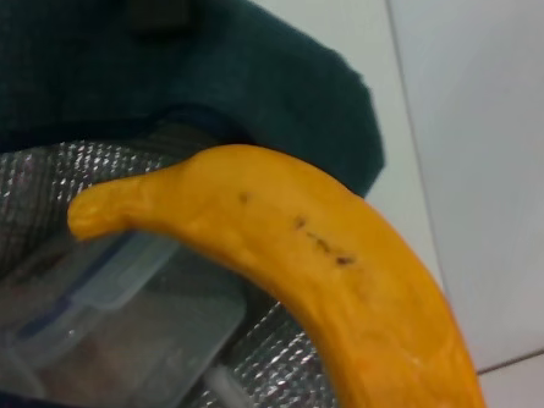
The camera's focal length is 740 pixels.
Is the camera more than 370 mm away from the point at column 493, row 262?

Yes

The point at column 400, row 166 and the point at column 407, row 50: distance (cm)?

8.9 cm

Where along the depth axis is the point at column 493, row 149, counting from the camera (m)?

0.485 m

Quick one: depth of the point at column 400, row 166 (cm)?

55.1 cm

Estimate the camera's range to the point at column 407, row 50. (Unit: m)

0.558 m

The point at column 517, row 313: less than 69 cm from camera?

Yes

